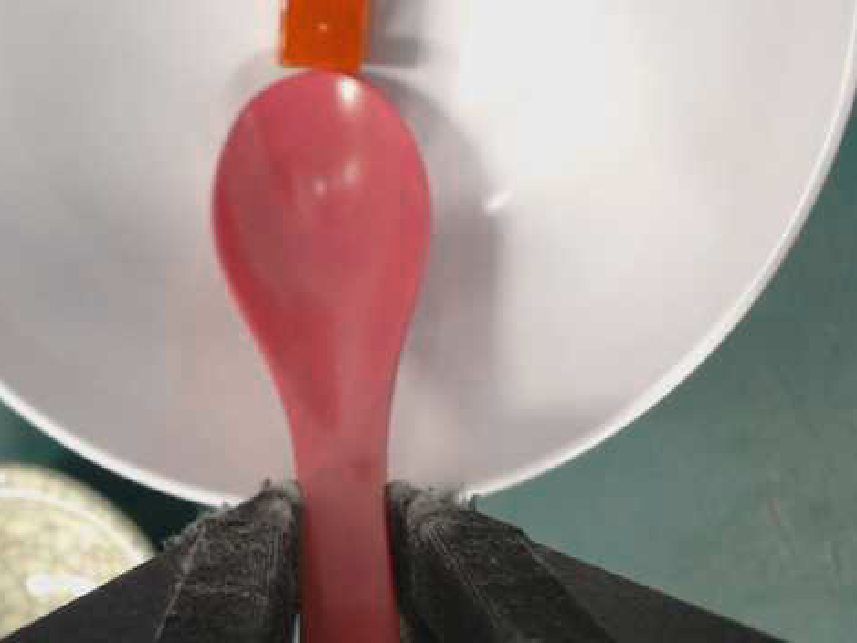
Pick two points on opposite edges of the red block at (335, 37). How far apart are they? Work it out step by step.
True size ≈ 1.5 cm
Endpoints: (280, 37), (370, 37)
Apparent size = 370 − 280 = 90 px
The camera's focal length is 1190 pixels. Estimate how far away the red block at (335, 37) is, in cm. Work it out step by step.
Depth = focal length × true size / apparent size = 1190 × 1.5 / 90 = 19.8 cm
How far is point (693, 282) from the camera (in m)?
0.176
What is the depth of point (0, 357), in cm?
20.1
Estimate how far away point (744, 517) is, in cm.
25.1
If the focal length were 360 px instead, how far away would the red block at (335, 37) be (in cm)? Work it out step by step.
Depth = focal length × true size / apparent size = 360 × 1.5 / 90 = 6.0 cm
